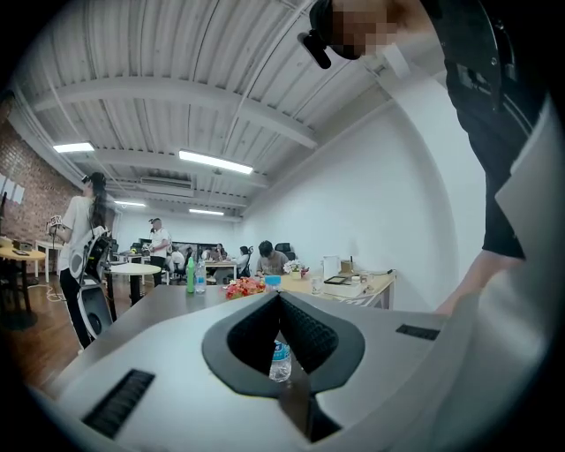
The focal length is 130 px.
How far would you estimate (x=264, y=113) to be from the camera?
1520mm

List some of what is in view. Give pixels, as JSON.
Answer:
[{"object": "bottle", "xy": [280, 357]}]

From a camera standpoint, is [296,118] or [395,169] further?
[296,118]

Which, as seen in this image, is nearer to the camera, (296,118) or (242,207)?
(296,118)

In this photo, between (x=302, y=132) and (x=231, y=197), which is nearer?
(x=302, y=132)

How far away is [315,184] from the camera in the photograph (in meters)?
2.28

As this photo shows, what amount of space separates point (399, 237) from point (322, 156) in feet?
5.76

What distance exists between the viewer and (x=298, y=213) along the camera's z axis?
8.530ft

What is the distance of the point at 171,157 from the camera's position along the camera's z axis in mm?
2292

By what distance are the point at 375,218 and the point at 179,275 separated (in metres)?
5.18

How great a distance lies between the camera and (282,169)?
3058 mm

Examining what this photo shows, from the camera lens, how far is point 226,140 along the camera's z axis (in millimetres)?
1706

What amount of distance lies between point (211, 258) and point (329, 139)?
4019mm

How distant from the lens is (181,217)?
448.7cm

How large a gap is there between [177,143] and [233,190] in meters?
2.49

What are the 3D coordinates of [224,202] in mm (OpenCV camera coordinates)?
(-2061, -799, 4588)

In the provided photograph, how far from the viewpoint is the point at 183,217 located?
14.803 feet

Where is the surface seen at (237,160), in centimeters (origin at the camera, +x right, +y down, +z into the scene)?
(-101.1, -149.9, 284.0)
